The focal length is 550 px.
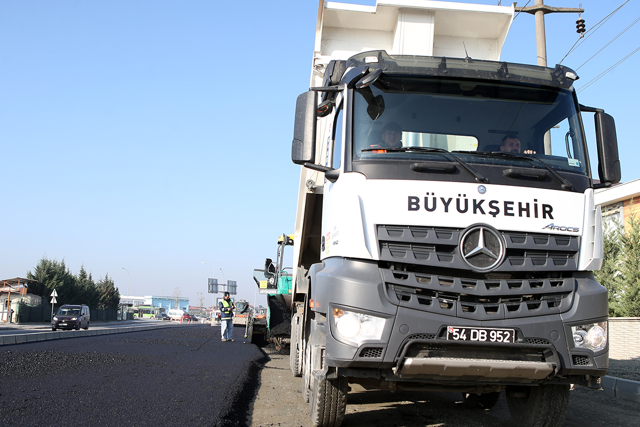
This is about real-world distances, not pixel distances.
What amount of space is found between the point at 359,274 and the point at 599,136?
285 cm

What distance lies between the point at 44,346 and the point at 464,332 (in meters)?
12.3

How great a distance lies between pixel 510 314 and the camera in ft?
13.9

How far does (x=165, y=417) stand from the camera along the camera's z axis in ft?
16.3

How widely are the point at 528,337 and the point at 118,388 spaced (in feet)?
16.0

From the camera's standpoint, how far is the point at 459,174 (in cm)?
451

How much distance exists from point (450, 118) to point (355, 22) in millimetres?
3424

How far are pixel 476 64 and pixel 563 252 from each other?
1851 mm

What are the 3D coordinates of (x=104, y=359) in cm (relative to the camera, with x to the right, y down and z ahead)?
(-404, 274, 1025)

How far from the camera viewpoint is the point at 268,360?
41.6ft

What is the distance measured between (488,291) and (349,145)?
5.52ft

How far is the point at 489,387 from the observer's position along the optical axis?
4804 mm

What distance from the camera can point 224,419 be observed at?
202 inches

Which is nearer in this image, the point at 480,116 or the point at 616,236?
the point at 480,116

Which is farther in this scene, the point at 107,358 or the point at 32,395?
the point at 107,358

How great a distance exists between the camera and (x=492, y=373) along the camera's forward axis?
165 inches

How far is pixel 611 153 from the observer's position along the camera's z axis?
17.3 feet

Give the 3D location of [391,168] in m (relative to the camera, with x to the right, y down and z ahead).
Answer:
(0.59, -0.37, 4.53)

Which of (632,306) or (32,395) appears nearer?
(32,395)

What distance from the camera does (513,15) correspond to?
7502 millimetres

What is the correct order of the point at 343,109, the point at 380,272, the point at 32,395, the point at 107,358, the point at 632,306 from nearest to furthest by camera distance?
1. the point at 380,272
2. the point at 343,109
3. the point at 32,395
4. the point at 107,358
5. the point at 632,306

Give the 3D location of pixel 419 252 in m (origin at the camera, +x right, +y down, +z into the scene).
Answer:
(0.78, 0.31, 4.33)

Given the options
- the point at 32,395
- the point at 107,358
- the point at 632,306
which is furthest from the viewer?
the point at 632,306
